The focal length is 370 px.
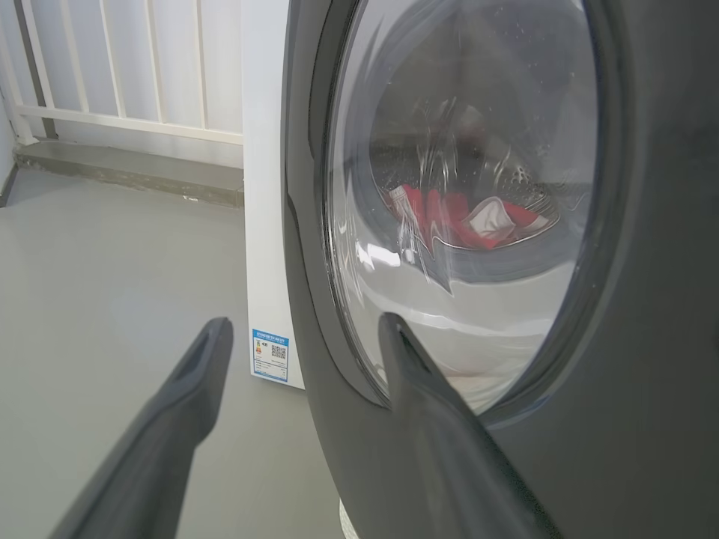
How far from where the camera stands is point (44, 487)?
417 millimetres

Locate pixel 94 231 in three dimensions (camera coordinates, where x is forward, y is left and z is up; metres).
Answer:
(0.944, 0.751, 0.106)

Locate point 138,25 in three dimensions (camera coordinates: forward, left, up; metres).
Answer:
(0.960, 0.645, 0.720)

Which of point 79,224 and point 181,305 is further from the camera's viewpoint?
point 79,224

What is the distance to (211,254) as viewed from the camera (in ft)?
3.056

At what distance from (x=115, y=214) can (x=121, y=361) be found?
25.19 inches

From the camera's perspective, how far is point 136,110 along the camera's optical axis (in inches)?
43.30

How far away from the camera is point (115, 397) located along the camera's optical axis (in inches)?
21.65

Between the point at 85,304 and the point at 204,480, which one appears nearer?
the point at 204,480

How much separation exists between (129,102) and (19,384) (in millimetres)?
946

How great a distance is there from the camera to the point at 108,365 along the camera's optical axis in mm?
595

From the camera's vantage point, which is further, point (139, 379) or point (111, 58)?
point (111, 58)

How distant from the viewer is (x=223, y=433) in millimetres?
539

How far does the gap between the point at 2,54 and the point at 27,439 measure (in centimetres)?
125.2

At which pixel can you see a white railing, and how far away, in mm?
[156, 67], 1021 mm

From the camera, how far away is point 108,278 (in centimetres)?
78.9

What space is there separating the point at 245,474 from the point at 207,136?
1002 millimetres

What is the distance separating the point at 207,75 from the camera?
1.025 m
